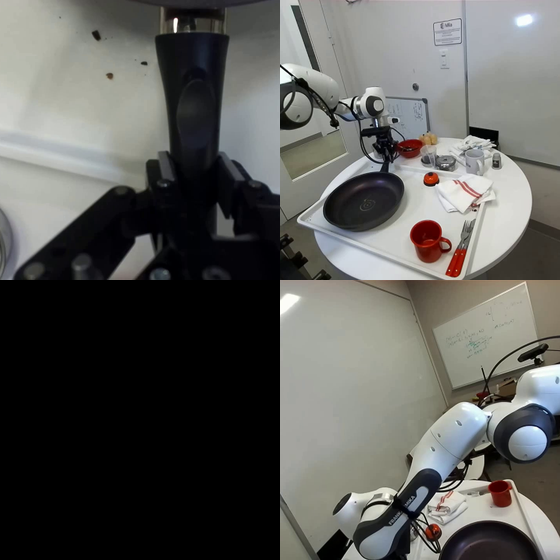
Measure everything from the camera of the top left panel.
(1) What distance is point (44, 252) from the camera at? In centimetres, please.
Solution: Estimated at 8.6 cm.
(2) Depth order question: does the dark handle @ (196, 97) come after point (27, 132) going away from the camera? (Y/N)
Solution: N
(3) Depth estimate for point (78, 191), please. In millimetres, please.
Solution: I'd estimate 238 mm.
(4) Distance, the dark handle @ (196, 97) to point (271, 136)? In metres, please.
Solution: ~0.105 m
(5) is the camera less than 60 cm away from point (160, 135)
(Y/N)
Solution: Y
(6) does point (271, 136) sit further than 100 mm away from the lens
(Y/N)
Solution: Y
